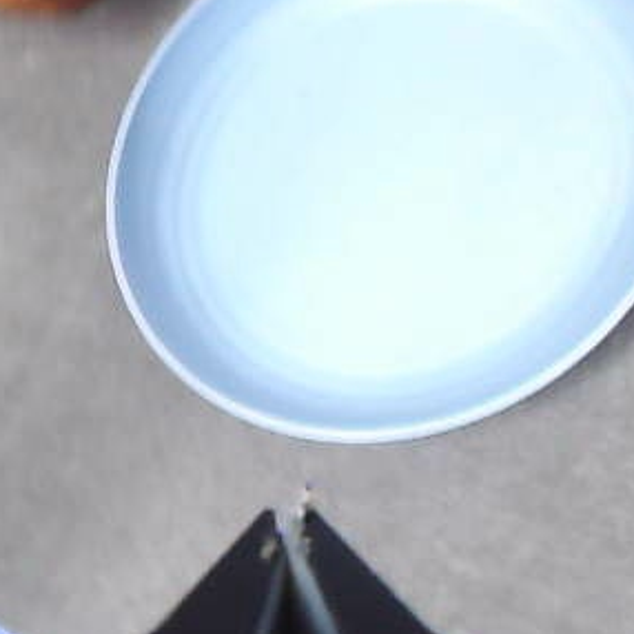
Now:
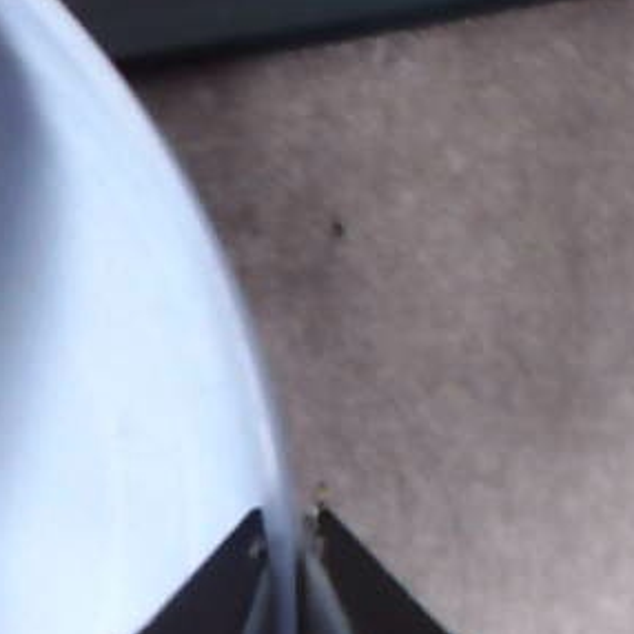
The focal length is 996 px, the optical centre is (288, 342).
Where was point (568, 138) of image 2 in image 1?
out of view
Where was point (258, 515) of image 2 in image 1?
on the gripper
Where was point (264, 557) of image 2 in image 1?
on the gripper
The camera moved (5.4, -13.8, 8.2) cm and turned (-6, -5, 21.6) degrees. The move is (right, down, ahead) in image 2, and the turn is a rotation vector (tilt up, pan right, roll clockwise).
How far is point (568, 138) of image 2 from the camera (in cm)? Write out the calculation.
In image 1: out of view, so can't triangulate
Estimated depth ≈ 22.0 cm
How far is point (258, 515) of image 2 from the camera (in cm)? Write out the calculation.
In image 1: it moves with the camera, so can't triangulate
Estimated depth ≈ 12.6 cm
